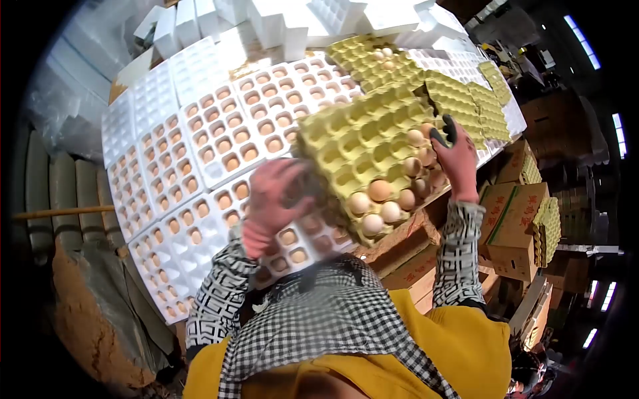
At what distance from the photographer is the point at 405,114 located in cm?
39.6

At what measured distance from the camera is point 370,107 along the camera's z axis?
0.390 m

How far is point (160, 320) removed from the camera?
2.380 ft

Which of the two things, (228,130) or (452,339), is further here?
(228,130)

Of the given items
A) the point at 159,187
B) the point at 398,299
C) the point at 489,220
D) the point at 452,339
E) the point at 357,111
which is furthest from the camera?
the point at 489,220

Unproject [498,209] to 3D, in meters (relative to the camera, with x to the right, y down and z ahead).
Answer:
(1.227, 0.030, 1.017)

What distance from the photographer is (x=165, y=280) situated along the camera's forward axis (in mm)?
449

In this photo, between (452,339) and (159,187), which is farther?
(159,187)

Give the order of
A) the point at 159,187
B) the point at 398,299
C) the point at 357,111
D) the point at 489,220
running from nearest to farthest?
the point at 398,299 < the point at 357,111 < the point at 159,187 < the point at 489,220

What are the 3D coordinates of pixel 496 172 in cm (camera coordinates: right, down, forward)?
(168.1, -31.8, 139.9)

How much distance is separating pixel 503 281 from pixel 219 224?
2.853 metres

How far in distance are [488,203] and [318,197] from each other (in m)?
1.415

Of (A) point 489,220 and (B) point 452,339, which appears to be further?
(A) point 489,220

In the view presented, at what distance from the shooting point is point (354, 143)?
0.388 m

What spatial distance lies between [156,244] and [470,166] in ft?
2.563

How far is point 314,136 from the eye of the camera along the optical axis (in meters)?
0.387

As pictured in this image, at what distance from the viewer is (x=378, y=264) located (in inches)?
55.27

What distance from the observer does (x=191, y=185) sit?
479 millimetres

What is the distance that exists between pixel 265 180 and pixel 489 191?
174.9 cm

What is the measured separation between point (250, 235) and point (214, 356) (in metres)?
0.190

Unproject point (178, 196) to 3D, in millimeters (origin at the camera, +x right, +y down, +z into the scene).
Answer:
(-405, -26, 475)

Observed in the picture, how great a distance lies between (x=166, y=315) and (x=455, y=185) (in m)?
0.831

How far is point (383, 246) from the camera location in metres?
1.441
